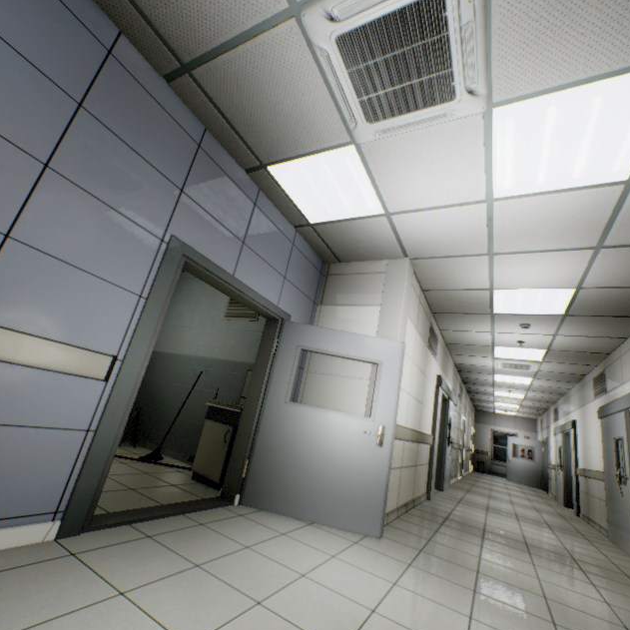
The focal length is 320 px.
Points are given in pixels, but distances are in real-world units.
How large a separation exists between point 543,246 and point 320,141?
8.82ft

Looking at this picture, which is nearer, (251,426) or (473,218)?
(473,218)

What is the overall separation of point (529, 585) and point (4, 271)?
4.61 m

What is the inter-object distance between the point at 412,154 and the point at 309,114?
931mm

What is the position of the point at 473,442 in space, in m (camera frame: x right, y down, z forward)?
(9.20, 7.42, 18.43)

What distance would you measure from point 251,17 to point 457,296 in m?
4.38

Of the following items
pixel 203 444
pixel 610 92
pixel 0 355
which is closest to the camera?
pixel 0 355

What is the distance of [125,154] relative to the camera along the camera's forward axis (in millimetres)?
2314

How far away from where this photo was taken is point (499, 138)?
2440 mm

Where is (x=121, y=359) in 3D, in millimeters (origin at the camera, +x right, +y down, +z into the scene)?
(-1403, 327, 2319)

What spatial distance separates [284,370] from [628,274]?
415 cm

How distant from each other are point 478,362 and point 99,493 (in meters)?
8.78

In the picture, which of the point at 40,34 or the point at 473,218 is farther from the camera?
the point at 473,218

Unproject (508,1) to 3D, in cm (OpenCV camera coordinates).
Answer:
(103, -167, 170)

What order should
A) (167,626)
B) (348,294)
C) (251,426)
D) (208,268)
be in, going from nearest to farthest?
1. (167,626)
2. (208,268)
3. (251,426)
4. (348,294)

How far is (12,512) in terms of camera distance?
1815mm

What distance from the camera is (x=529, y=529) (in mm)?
5191

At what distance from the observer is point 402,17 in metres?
1.82

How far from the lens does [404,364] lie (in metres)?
4.41

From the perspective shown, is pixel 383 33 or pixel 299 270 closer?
pixel 383 33

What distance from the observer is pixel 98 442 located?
2.17 meters

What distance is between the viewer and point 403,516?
4.32 meters

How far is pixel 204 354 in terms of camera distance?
546cm
